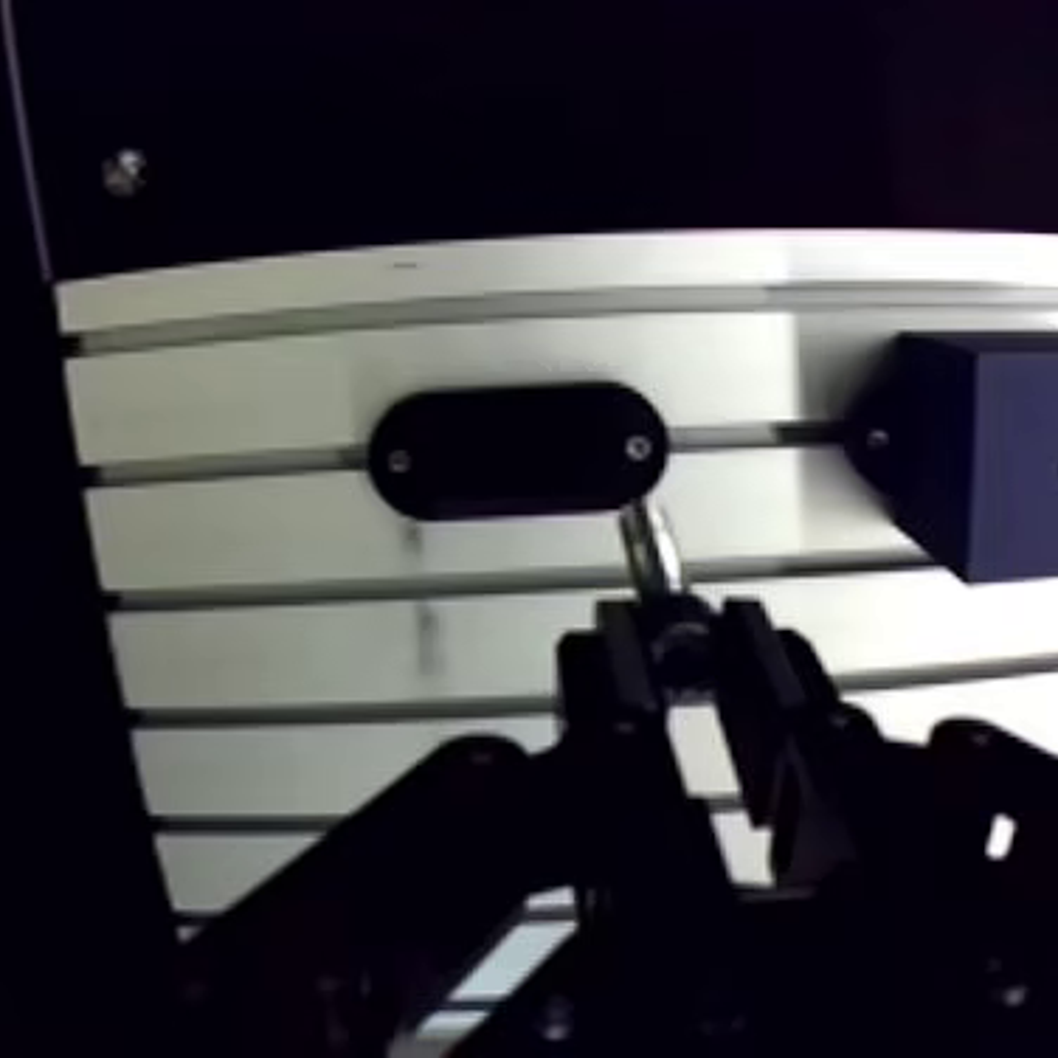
- Determine whether the black oval holder at (x=516, y=451) is narrower than 5.6 centimeters. Return JSON.
- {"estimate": true}
- How long is it, the black oval holder at (x=516, y=451)? Give it in centimetres. Return JSON.
- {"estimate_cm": 10.6}
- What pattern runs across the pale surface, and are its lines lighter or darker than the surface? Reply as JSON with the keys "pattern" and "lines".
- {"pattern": "parallel grooves", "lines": "darker"}
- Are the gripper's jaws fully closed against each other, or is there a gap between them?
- The jaws are partly open, with a gap between them.
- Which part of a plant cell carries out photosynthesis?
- The chloroplast
- Estimate, in the real 3D scene, the distance from the slotted table at (x=291, y=648) to the black oval holder at (x=516, y=451). Give it in centimetres. Return JSON.
- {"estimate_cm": 11.6}
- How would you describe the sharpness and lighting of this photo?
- It is a bit blurry and high in contrast, with very dark areas next to a brightly lit surface.
